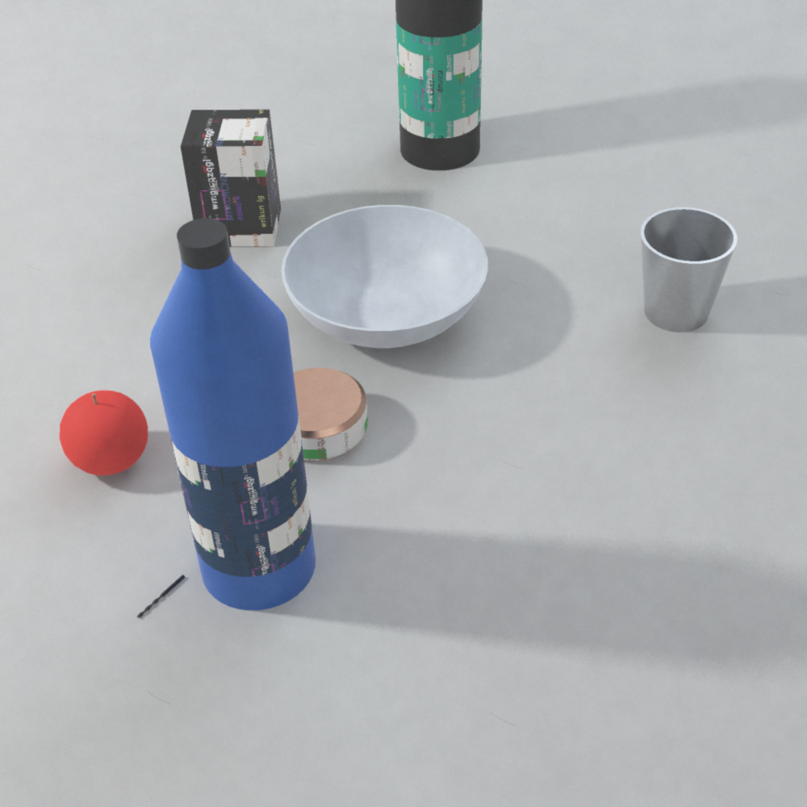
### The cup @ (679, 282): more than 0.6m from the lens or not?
Yes.

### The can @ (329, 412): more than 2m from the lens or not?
No.

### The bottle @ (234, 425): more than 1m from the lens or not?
No.

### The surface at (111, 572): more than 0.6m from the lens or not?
Yes.

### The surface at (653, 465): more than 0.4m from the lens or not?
Yes.

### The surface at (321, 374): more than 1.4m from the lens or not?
No.

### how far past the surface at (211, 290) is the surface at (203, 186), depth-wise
Close to 0.454m.

